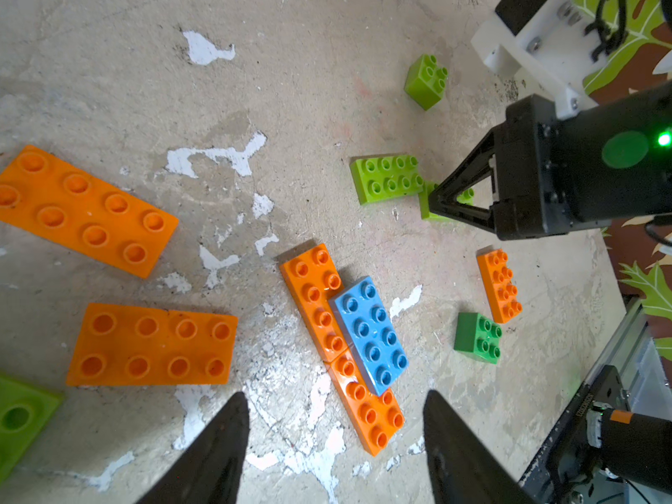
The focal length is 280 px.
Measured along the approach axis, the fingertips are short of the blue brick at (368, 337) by 7.5 cm.
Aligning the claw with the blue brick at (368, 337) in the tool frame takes 1.9 cm right and 4.1 cm down.
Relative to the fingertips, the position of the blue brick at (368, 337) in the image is higher.
